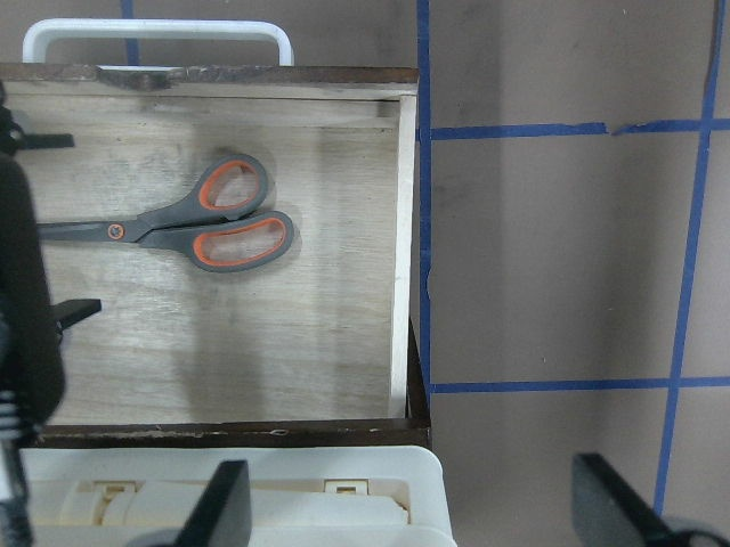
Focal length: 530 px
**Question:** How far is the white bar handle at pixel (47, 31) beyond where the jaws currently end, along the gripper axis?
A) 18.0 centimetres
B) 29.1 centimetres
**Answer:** A) 18.0 centimetres

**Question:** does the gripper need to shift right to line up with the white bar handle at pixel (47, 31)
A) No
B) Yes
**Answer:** A) No

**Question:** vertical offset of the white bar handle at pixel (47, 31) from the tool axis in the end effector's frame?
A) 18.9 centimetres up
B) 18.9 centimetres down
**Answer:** A) 18.9 centimetres up

